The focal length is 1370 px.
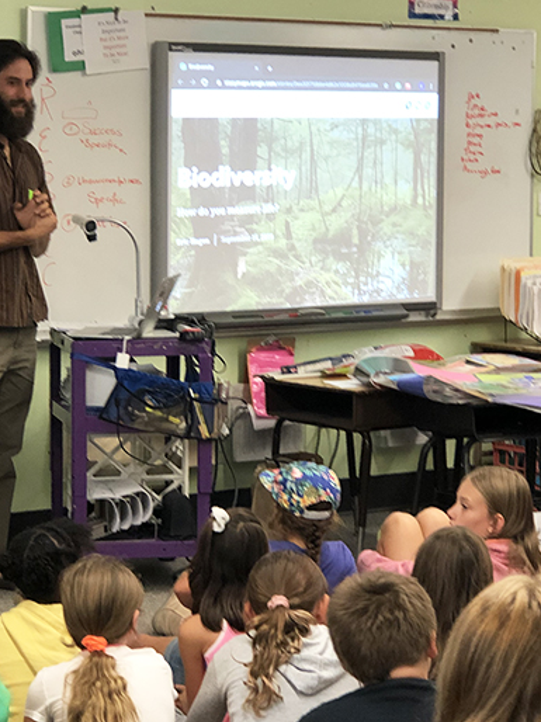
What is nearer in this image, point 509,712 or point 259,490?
point 509,712

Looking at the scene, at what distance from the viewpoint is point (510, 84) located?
243 inches

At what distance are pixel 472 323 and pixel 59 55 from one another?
89.6 inches

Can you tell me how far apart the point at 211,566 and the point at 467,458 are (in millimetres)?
2476

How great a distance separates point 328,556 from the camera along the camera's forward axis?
11.1 feet

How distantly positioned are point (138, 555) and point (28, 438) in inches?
31.0

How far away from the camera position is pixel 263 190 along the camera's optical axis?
5630mm

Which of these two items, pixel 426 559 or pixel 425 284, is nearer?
pixel 426 559

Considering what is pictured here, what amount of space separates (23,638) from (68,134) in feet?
9.11

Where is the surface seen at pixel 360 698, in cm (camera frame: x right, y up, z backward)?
(13, -50, -202)

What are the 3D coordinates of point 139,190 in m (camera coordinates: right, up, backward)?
(-0.51, 0.67, -5.35)

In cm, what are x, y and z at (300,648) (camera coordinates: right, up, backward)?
(5, -53, -251)

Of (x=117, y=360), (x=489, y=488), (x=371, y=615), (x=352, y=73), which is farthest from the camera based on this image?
(x=352, y=73)

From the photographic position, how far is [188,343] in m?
4.64

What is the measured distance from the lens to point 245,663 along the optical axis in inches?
101

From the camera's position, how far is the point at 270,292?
569 centimetres

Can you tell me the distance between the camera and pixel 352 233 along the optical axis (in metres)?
5.87

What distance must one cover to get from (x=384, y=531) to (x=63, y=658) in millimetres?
1273

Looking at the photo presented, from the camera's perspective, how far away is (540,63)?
20.6 ft

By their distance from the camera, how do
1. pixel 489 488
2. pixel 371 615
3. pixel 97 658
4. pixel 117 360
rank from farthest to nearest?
pixel 117 360
pixel 489 488
pixel 97 658
pixel 371 615

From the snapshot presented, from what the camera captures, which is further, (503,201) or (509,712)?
(503,201)

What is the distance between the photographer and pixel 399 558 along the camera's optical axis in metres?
3.71

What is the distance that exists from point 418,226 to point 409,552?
256 cm
